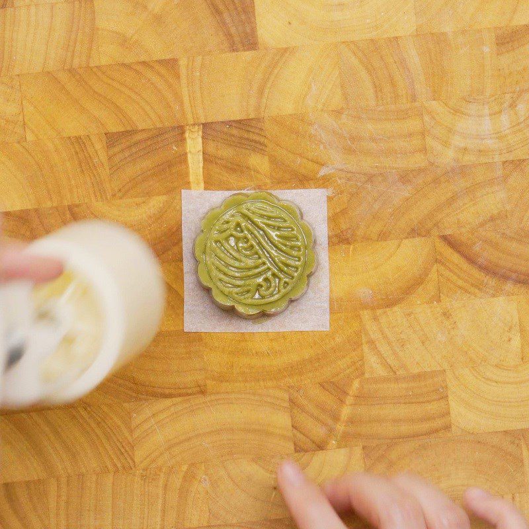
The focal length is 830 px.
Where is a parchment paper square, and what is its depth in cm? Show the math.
Location: (295, 311)
Edges: (184, 271), (327, 271)
Size in pixels = 327 - 184 = 143 px
Actual size ≈ 7.5 cm
Distance from the camera = focal length × actual size / size in pixels = 830 × 7.5 / 143 = 43.5 cm
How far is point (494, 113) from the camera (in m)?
0.443
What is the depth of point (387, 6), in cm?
44.4
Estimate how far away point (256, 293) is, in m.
0.429
